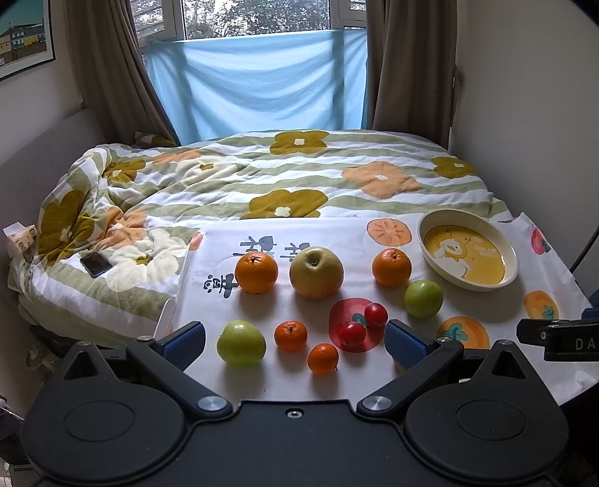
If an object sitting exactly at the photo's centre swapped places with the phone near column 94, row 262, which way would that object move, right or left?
Left.

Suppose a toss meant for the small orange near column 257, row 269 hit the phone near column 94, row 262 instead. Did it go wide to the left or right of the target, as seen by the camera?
Left.

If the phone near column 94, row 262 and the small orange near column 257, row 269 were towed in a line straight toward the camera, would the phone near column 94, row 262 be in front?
No.

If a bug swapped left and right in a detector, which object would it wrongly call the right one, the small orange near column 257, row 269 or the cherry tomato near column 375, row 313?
The small orange.

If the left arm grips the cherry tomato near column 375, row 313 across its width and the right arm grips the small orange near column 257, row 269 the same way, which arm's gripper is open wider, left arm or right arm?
Right arm.

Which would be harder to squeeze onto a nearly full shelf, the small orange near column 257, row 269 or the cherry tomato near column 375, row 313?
The small orange.

